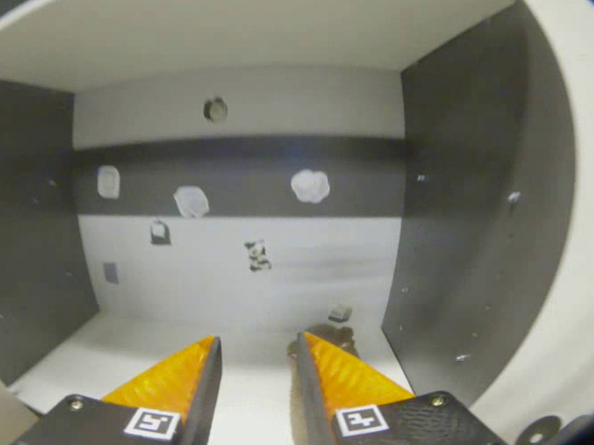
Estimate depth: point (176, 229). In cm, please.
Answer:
37.7 cm.
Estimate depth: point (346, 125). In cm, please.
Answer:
35.3 cm.
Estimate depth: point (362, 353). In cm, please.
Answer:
38.5 cm.
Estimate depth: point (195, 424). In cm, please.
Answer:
6.5 cm.
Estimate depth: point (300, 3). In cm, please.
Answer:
15.9 cm.
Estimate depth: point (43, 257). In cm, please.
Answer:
28.0 cm.
